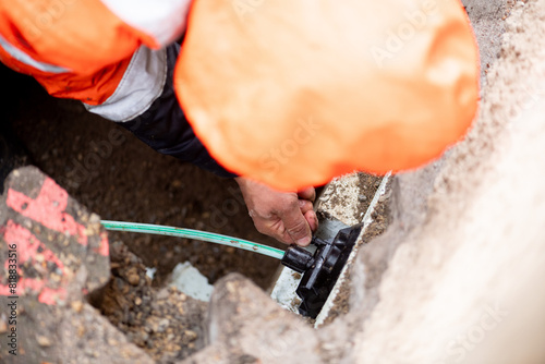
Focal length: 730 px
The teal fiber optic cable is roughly 1.1 cm across.
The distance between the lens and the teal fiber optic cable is 90.0 cm.
